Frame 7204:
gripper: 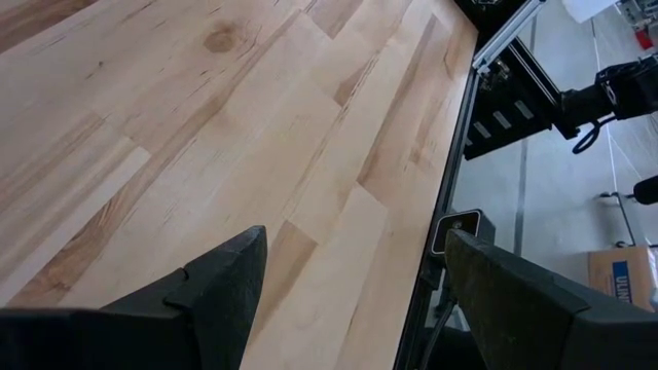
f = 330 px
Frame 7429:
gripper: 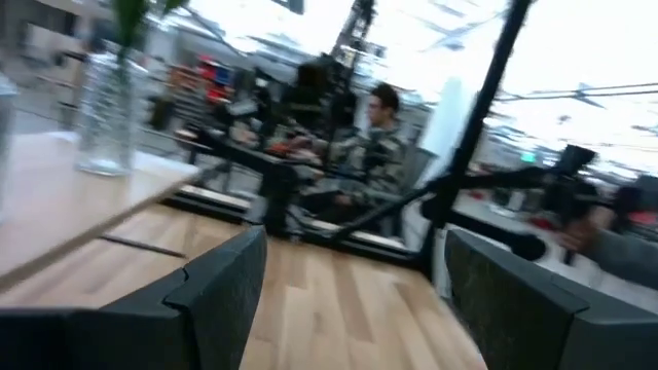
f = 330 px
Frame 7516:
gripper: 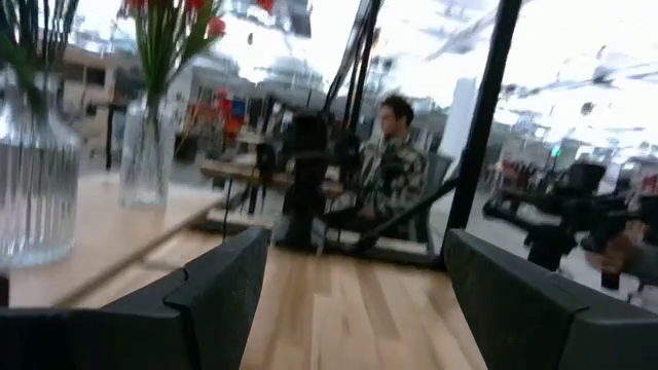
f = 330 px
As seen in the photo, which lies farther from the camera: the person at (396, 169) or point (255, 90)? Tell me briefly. Point (255, 90) is the more distant one.
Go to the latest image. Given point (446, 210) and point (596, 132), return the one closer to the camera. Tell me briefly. Point (446, 210), by the look of it.
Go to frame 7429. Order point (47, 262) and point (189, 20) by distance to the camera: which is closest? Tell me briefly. Point (47, 262), by the look of it.
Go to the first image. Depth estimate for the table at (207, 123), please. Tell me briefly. Depth: 230 mm.
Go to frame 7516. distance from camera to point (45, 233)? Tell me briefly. It's about 234 mm away.
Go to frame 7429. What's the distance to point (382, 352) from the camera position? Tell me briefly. Estimated at 445 mm.
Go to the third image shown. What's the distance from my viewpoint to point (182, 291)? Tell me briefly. I'd say 64 mm.
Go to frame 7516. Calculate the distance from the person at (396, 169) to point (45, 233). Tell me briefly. 1803 mm
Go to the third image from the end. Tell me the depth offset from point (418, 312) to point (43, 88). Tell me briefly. Close to -107 mm.
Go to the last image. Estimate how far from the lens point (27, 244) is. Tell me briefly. 225 mm from the camera.
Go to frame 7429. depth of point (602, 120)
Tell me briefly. Its depth is about 3842 mm.
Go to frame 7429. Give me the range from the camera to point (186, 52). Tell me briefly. That's 4401 mm.
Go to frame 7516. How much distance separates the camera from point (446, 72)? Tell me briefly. Close to 4014 mm.
